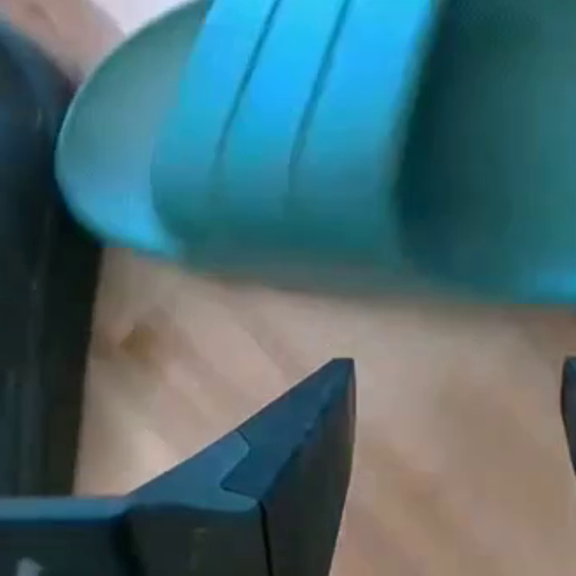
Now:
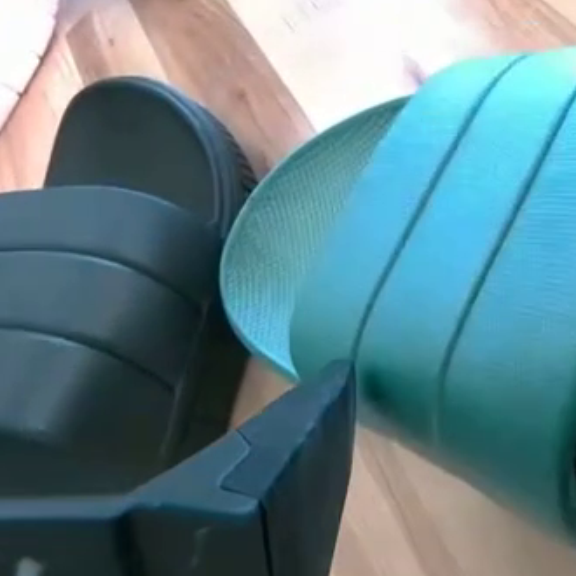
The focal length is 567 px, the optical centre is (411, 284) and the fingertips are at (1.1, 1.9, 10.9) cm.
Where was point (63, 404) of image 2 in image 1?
out of view
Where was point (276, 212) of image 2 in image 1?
[107, 104]
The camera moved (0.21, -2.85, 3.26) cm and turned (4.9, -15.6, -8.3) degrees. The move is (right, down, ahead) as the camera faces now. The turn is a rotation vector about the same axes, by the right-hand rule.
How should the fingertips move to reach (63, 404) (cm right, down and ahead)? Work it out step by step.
In image 1: out of view, so can't triangulate
Depth by eye ≈ 14.2 cm
Right of the camera = (x − centre x) × depth / focal length = (63 − 411) × 14.2 / 567 = -8.7 cm
Down from the camera = (y − centre y) × depth / focal length = (404 − 284) × 14.2 / 567 = 3.0 cm
Offset = (right, down, depth) − fingertips = (-8.7, 3.0, 14.2) − (1.1, 1.9, 10.9) = (-9.8, 1.1, 3.3) cm
Would the fingertips close on that exact spot? no
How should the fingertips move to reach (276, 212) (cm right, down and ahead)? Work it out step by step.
In image 1: (107, 104)
Lens distortion: small
Corrected for the turn = (107, 104) rotated by (-4.9, 15.6, 8.3) degrees = (310, 143)
Shift in y = 143 − 212 = -69 px
Pixels from centre = 143 − 284 = -141 px
Depth = (focal length × move down − pixels from centre × move ahead) / shift = (567 × (-2.85) − (-141) × 3.26) / (-69) = (-1615.95 − (-459.66)) / (-69) = -1156.29 / (-69) = 16.8 cm
Right of the camera = (x − centre x) × depth / focal length = (276 − 411) × 16.8 / 567 = -4.0 cm
Down from the camera = (y − centre y) × depth / focal length = (212 − 284) × 16.8 / 567 = -2.1 cm
Offset = (right, down, depth) − fingertips = (-4.0, -2.1, 16.8) − (1.1, 1.9, 10.9) = (-5.1, -4.0, 5.9) cm
Would the fingertips close on that exact spot? no
